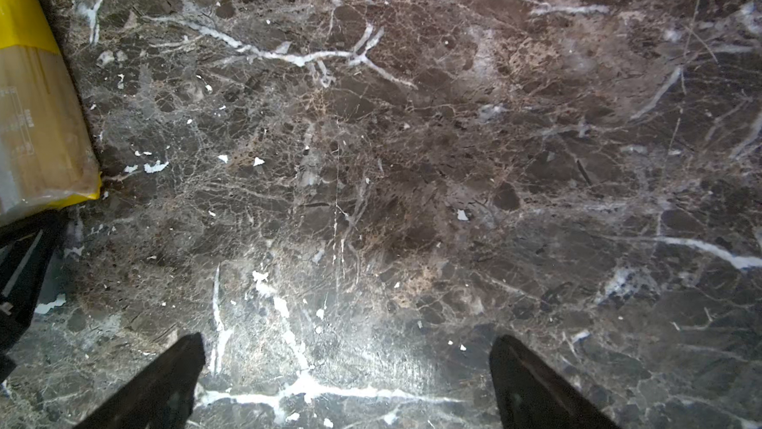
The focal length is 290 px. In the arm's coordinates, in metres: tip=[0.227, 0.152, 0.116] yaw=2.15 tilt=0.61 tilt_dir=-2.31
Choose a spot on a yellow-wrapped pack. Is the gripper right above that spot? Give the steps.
Yellow-wrapped pack: pixel (23, 123)
Spot straight below the gripper: (369, 283)
Offset right in the image ~ -0.253 m
Offset up in the image ~ 0.110 m
Image right, in the arm's axes = (cos(yaw), sin(yaw)) = (cos(2.15), sin(2.15)) = (-0.547, 0.837)
Image up, in the arm's axes = (-sin(yaw), cos(yaw)) = (-0.837, -0.547)
Move = offset right * image right + offset up * image up = -0.253 * (-0.547, 0.837) + 0.110 * (-0.837, -0.547) = (0.046, -0.272) m
New position = tip + move = (0.227, 0.152) + (0.046, -0.272) = (0.273, -0.120) m
Length of the move = sqrt(0.046**2 + (-0.272)**2) = 0.276 m
Lined up (within 0.02 m)? 0.276 >= 0.02, so no
